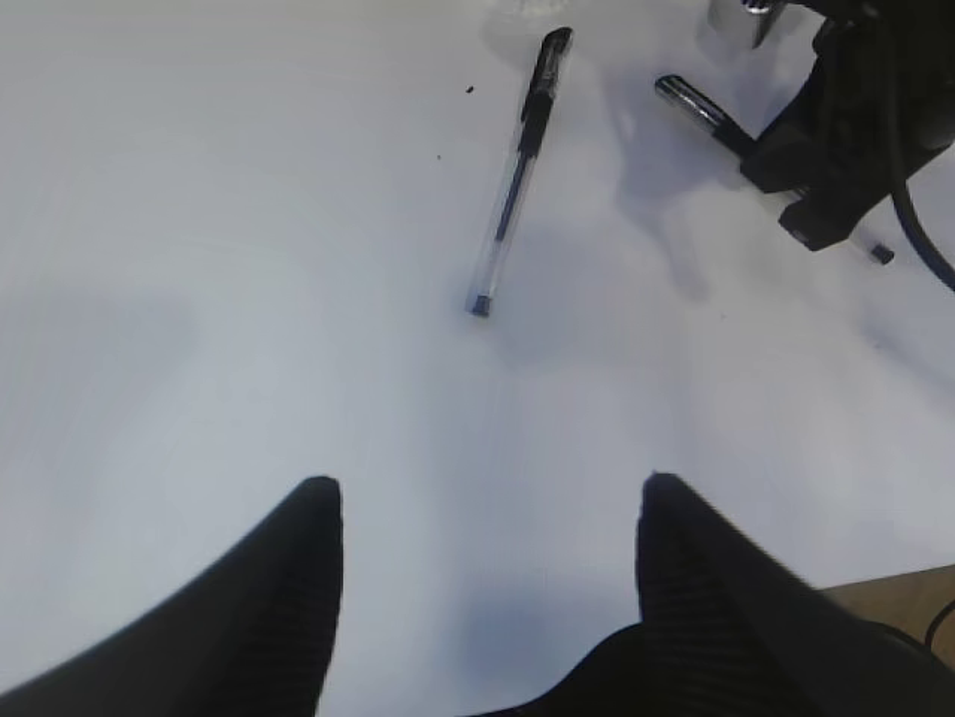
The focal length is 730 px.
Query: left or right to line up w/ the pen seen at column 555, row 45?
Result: I'm going with right.
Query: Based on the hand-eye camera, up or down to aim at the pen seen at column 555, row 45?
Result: The gripper should go up.
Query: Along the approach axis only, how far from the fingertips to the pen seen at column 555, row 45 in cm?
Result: 28.8 centimetres ahead.
